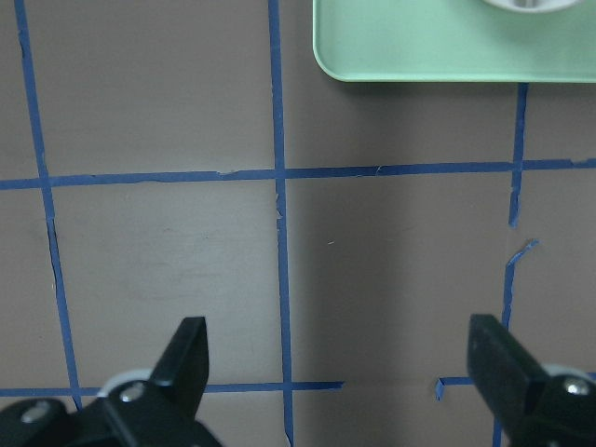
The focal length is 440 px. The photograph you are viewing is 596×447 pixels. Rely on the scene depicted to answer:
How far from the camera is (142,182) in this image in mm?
441

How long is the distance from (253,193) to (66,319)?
9.76 inches

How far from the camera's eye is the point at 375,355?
0.48m

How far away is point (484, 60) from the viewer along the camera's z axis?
0.42 meters

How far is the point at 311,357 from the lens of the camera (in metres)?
0.48

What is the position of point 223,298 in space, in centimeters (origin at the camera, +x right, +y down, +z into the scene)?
(-8.8, 8.2, 46.4)

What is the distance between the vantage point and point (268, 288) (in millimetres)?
463

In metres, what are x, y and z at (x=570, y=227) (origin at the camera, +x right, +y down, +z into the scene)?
(0.275, 0.006, 0.451)

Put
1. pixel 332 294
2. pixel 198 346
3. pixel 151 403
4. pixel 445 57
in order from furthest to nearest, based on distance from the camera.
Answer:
pixel 332 294
pixel 445 57
pixel 198 346
pixel 151 403

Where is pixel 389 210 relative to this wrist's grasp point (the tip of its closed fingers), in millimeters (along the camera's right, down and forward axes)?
(75, -50, 288)

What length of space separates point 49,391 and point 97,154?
0.28 metres

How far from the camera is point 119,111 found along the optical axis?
42.8 cm

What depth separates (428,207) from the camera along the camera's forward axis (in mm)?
447

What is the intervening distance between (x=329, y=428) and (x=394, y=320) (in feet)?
0.49

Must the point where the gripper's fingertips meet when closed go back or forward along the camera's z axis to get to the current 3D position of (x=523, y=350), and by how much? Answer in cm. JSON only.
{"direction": "back", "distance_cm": 4.0}

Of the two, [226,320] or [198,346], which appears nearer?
[198,346]

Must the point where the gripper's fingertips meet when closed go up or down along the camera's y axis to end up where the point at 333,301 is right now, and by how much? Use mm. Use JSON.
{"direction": "down", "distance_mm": 46}

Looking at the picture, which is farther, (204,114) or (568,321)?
(568,321)

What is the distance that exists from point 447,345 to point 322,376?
0.14 m

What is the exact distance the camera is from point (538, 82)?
42.2 centimetres

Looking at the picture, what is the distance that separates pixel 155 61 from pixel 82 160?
0.12 metres

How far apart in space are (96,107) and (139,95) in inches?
1.75

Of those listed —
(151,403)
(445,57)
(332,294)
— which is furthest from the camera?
(332,294)

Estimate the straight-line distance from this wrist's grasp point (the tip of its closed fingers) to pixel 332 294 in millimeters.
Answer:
309

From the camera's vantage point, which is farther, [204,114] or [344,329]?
[344,329]

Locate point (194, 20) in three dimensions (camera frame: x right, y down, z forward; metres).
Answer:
(-0.105, -0.190, 0.411)

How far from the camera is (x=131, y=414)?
0.09 m
